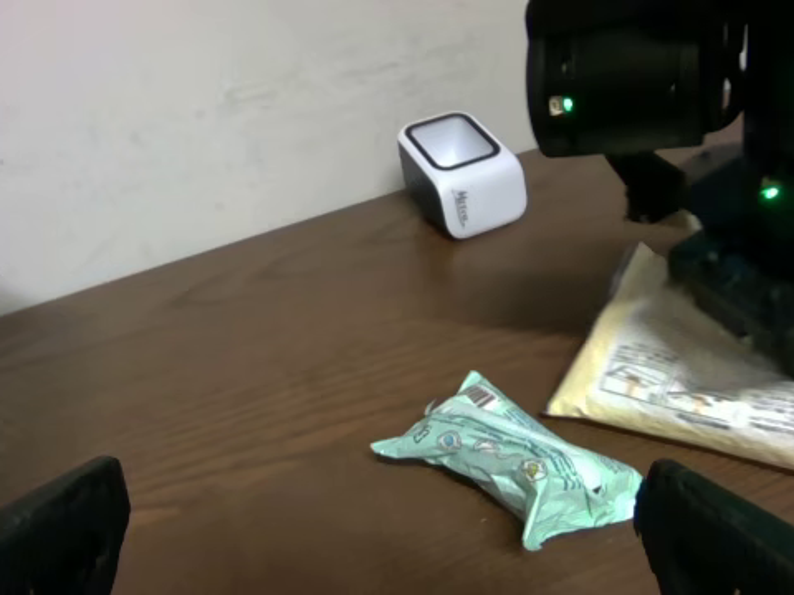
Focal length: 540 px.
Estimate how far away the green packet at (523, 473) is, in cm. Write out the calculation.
True span ≈ 10.0 cm
Opposite edges: (426, 413), (604, 524)
Span in pixels = √((604 - 426)² + (524 - 413)²) = 210 px
Distance from the camera = focal length · true span / span in pixels = 540 · 10.0 / 210 = 25.7 cm
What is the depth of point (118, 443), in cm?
35.0
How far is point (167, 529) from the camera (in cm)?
28.8
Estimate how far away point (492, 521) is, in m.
0.262
